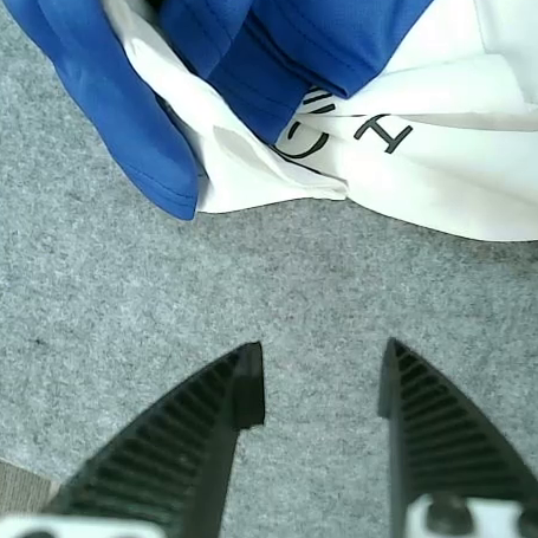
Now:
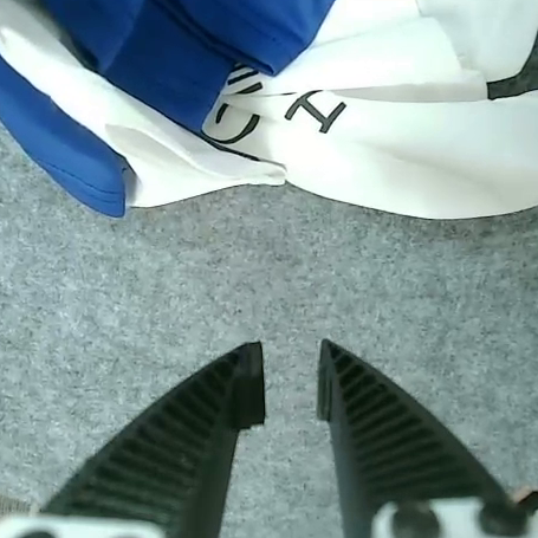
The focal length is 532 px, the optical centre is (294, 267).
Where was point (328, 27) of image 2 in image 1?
[398, 58]
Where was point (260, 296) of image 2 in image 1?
[312, 304]
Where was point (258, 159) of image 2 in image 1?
[323, 174]
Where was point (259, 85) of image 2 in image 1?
[332, 106]
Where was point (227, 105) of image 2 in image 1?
[299, 123]
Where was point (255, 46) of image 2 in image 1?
[331, 71]
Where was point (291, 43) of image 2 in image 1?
[364, 70]
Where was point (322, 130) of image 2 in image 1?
[387, 151]
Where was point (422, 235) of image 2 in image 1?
[472, 257]
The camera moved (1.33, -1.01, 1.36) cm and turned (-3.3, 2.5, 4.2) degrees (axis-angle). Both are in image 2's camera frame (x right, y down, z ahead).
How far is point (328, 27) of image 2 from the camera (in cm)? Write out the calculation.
Match in image 1: (398, 58)
Lens distortion: small
Corrected for the turn = (398, 58) rotated by (3.3, -2.5, -4.2) degrees = (359, 17)
Parallax in x = 359 - 328 = 31 px
Pixels from centre = 359 - 294 = 65 px
Depth = (focal length × move right - pixels from centre × move ahead) / parallax = (532 × 1.33 - 65 × 1.36) / 31 = (707.56 - 88.4) / 31 = 619.16 / 31 = 20.0 cm
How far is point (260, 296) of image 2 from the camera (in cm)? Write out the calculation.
Match in image 1: (312, 304)
Lens distortion: small
Corrected for the turn = (312, 304) rotated by (3.3, -2.5, -4.2) degrees = (290, 273)
Parallax in x = 290 - 260 = 30 px
Pixels from centre = 290 - 294 = -4 px
Depth = (focal length × move right - pixels from centre × move ahead) / parallax = (532 × 1.33 - (-4) × 1.36) / 30 = (707.56 - (-5.44)) / 30 = 713 / 30 = 23.8 cm
